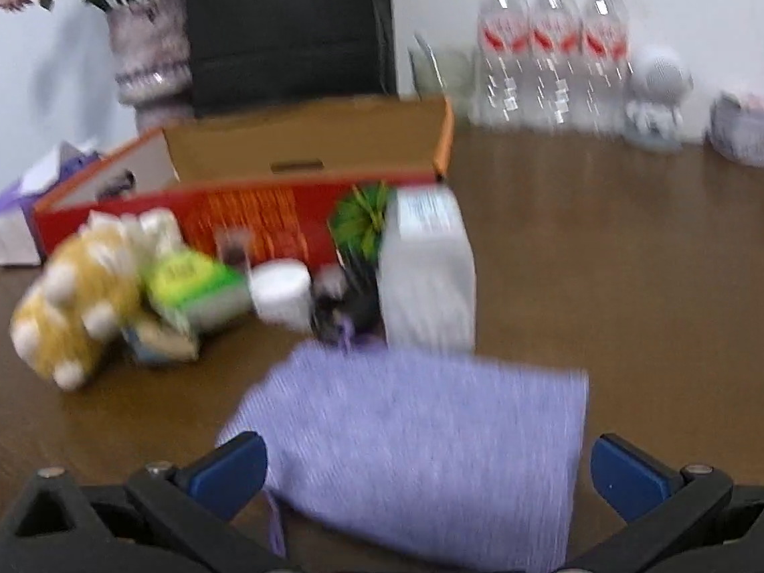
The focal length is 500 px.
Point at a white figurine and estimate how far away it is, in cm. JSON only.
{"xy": [657, 98], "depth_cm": 53.6}
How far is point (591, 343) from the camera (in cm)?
26.2
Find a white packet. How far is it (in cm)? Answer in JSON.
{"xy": [429, 272], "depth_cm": 22.6}
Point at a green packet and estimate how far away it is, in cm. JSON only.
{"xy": [195, 286], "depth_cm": 25.2}
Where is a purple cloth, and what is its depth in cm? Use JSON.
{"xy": [429, 453], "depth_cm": 18.4}
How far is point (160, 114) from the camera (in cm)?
57.8
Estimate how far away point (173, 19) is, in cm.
51.1
